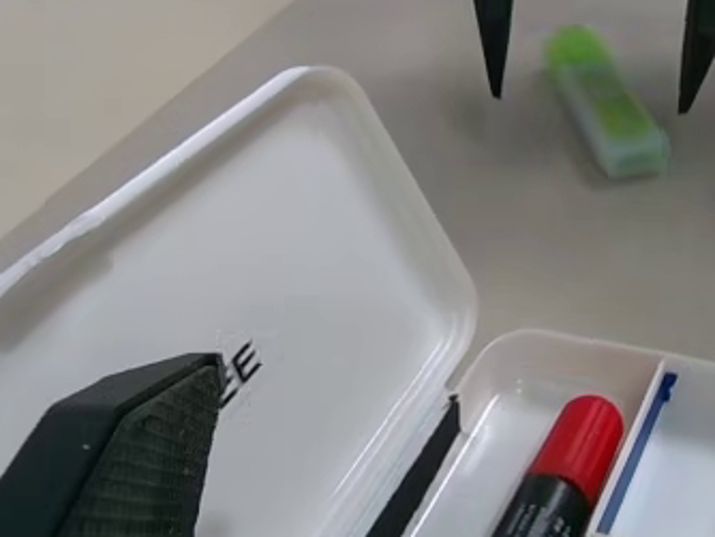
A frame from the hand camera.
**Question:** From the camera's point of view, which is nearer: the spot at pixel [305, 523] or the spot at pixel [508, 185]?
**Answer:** the spot at pixel [305, 523]

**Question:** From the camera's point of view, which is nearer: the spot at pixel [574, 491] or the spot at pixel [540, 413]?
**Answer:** the spot at pixel [574, 491]

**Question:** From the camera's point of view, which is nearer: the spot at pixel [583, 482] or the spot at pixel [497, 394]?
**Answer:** the spot at pixel [583, 482]

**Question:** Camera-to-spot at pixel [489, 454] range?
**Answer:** 220 millimeters

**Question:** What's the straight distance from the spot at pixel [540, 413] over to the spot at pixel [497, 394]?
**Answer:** 15 millimeters

